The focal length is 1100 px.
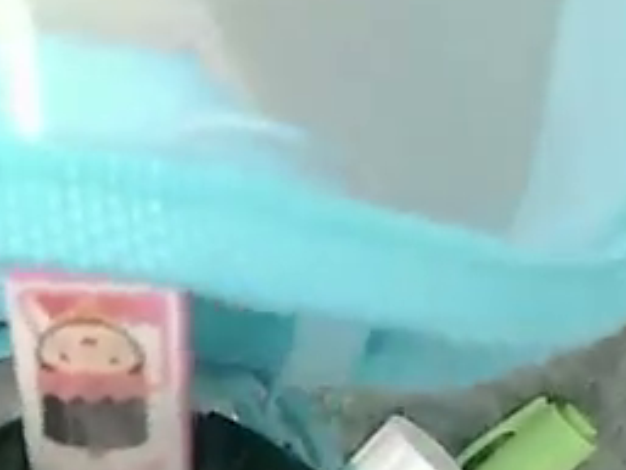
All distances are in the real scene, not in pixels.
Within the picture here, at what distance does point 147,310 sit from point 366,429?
0.375 ft

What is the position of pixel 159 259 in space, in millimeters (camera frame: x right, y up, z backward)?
(-13, -2, -96)

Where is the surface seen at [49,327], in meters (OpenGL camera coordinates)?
(-0.026, -0.009, -0.108)

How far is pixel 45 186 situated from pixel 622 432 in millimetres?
160

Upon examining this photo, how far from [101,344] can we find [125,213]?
0.069 feet

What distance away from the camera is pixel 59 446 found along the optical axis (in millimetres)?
115

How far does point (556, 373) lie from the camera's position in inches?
8.55

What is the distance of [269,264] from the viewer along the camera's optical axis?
10.1 cm

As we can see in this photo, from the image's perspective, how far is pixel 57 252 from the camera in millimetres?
94

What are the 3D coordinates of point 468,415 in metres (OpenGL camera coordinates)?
(0.030, -0.035, -0.218)

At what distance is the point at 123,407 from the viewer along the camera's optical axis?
0.375 ft

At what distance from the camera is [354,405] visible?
0.214 meters

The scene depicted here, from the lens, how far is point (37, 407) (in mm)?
112

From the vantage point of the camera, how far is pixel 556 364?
8.52 inches

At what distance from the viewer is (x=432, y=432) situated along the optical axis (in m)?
0.218

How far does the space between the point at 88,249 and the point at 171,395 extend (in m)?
0.026

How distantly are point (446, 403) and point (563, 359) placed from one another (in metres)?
0.024
